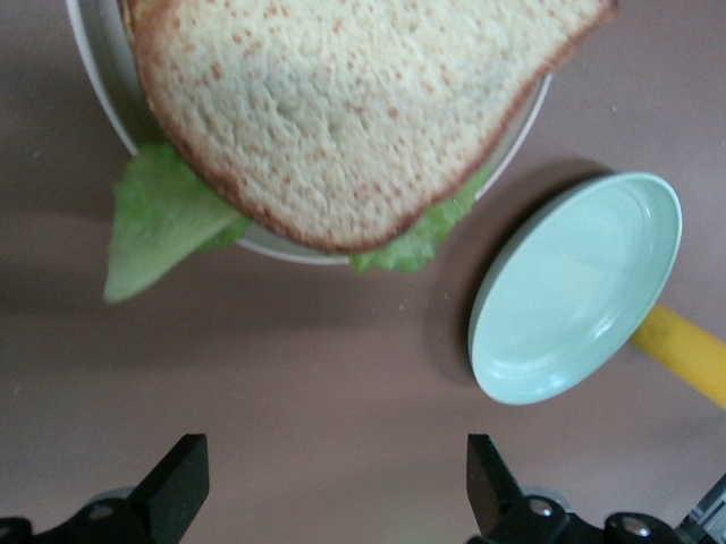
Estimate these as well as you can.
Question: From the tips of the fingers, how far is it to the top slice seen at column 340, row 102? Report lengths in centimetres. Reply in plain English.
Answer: 11.9 cm away.

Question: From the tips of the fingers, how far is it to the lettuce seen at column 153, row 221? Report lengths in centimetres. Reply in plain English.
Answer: 10.1 cm away.

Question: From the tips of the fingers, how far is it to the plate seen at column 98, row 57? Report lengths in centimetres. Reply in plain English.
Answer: 16.0 cm away.

